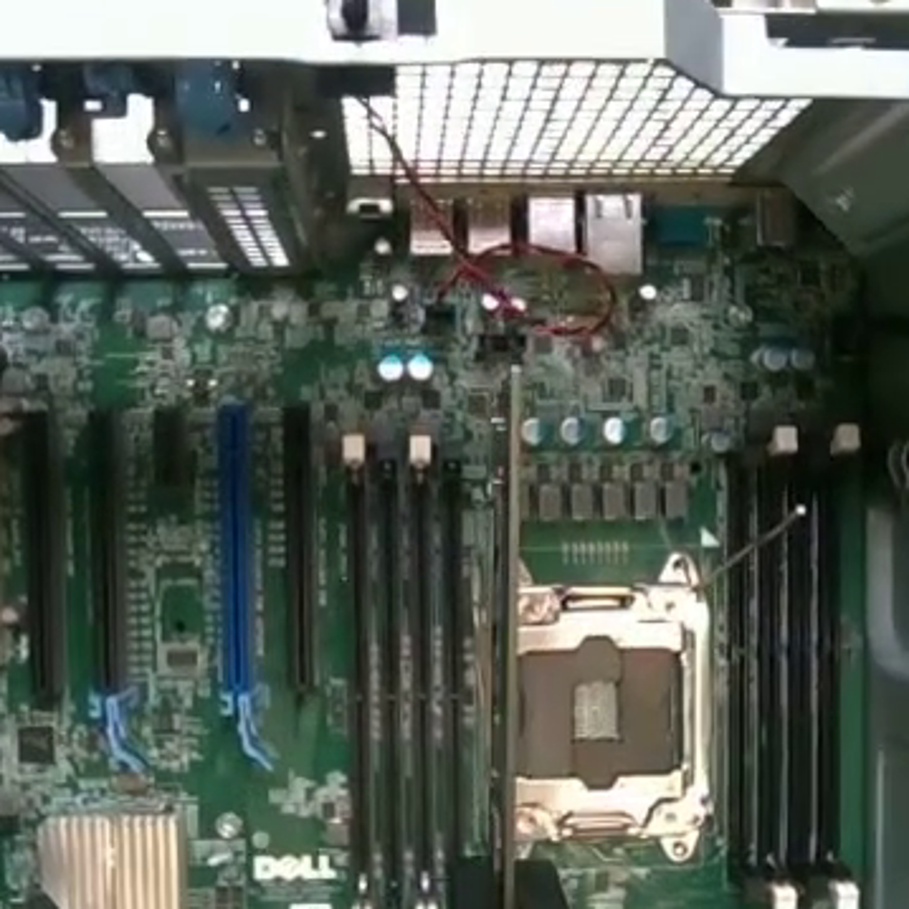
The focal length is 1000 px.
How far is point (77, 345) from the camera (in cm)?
32.3
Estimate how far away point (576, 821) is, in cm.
32.9
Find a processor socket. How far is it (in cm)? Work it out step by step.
Position in the image: (614, 657)
Opposite edges: (611, 588), (611, 836)
Apparent size = 836 - 588 = 248 px
Physical size ≈ 8.2 cm
Distance = focal length · physical size / apparent size = 1000 · 8.2 / 248 = 33.1 cm
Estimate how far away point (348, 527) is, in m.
0.33
